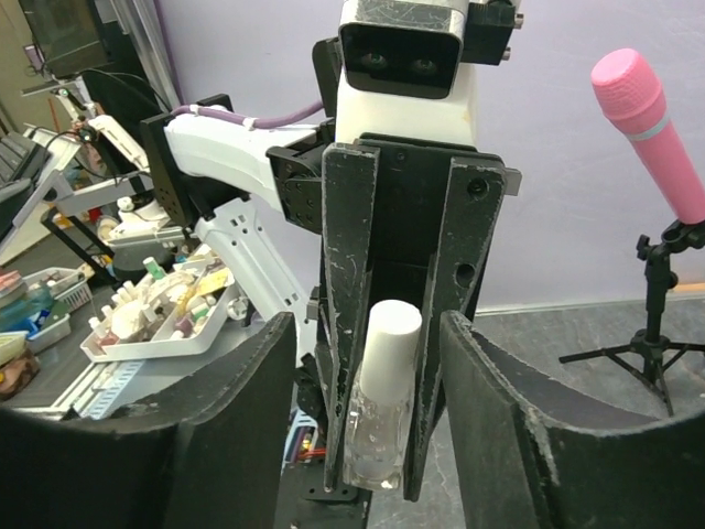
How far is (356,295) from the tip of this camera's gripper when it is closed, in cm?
3.1

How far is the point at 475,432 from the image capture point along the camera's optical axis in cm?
9.4

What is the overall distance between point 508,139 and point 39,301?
2839 mm

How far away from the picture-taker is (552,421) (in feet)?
0.203

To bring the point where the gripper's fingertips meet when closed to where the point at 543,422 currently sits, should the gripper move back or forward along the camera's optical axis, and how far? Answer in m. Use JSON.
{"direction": "back", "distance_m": 0.088}

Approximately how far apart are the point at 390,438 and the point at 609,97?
1.111ft

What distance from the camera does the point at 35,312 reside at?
265.7 cm

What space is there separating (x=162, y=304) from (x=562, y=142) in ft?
2.498

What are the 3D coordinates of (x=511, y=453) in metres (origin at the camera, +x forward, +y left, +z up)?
(0.069, -0.024, -0.028)

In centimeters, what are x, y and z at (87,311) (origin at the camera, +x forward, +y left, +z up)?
(287.6, 156.7, -27.8)

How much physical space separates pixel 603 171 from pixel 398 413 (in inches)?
25.85

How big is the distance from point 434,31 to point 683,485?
14.8 cm

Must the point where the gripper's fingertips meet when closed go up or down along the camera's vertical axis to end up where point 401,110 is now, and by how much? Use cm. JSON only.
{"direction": "up", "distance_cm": 8.0}

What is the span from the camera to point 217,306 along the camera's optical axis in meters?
0.876

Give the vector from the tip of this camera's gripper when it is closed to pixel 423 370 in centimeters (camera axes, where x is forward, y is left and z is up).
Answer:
(2.1, -2.1, -2.1)

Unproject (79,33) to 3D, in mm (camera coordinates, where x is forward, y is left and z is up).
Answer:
(600, 337, 285)

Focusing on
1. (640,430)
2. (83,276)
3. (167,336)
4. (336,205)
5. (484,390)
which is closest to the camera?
(640,430)

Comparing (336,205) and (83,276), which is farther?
(83,276)

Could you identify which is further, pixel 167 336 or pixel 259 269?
pixel 167 336

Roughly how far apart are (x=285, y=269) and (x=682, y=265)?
2.063 feet

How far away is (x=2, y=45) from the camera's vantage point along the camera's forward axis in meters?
4.022

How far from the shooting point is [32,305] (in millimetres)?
2669

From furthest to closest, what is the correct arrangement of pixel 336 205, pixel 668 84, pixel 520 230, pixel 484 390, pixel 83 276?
pixel 83 276 → pixel 520 230 → pixel 668 84 → pixel 336 205 → pixel 484 390

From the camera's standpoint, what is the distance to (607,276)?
76.6 centimetres

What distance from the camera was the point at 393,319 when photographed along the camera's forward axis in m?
0.139

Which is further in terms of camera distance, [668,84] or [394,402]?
[668,84]

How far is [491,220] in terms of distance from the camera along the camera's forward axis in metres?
0.176
